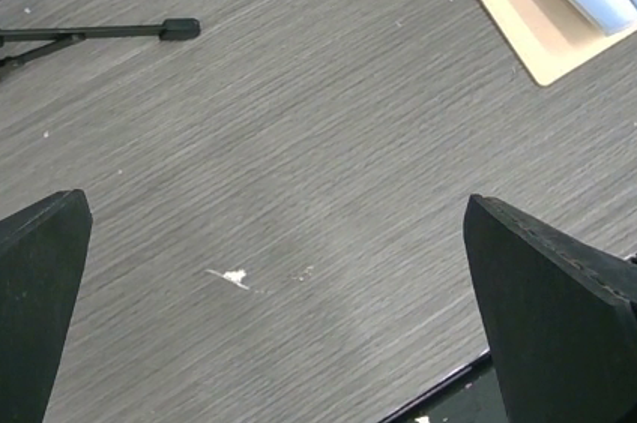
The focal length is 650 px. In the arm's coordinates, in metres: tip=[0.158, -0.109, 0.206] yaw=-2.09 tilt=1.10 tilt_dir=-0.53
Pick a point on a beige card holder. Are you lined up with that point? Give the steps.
Beige card holder: pixel (559, 41)
Going straight down, the gripper lands at: (270, 245)
Error right in the picture ≈ 0.162 m
Error up in the picture ≈ 0.113 m
Picture right, in the arm's axes = (cos(yaw), sin(yaw)) = (cos(-2.09), sin(-2.09)) = (-0.496, -0.868)
Picture up, in the arm's axes = (-sin(yaw), cos(yaw)) = (0.868, -0.496)
Move = error right · picture right + error up · picture up = 0.162 · (-0.496, -0.868) + 0.113 · (0.868, -0.496) = (0.018, -0.197) m
Goal = tip + move = (0.158, -0.109) + (0.018, -0.197) = (0.176, -0.306) m
Distance to move = √(0.018² + (-0.197)²) = 0.198 m
Lined up (within 0.02 m)? 0.198 ≥ 0.02, so no
